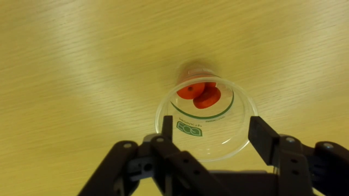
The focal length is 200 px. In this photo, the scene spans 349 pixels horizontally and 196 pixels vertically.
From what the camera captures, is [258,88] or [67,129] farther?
[67,129]

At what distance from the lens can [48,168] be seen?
0.373 m

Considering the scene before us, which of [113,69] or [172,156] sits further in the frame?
[113,69]

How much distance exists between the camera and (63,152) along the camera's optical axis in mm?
353

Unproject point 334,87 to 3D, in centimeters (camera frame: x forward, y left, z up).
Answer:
(28.2, -22.2, 1.6)

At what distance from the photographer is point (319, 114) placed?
1.000 ft

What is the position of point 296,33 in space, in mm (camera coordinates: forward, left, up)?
(248, -149, 81)

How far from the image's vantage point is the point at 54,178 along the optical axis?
38.5cm

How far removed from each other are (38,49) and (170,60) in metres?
0.175

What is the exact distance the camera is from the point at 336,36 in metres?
0.248

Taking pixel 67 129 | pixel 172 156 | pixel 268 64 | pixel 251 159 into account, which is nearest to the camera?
pixel 172 156

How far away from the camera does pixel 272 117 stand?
310mm

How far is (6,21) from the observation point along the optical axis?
0.818ft

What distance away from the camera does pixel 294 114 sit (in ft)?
1.006

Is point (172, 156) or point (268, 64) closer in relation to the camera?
point (172, 156)

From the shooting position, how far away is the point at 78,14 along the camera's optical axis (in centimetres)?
24.4

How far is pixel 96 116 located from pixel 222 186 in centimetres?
27.9

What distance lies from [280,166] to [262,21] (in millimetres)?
204

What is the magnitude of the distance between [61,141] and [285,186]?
1.168 ft

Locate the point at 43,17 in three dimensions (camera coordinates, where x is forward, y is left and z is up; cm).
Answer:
(24.6, 16.3, 10.0)

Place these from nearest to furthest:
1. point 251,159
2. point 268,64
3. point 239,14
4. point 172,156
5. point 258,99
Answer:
point 172,156 < point 239,14 < point 268,64 < point 258,99 < point 251,159

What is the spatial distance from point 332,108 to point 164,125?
0.287 metres

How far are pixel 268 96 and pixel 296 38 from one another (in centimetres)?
8.5
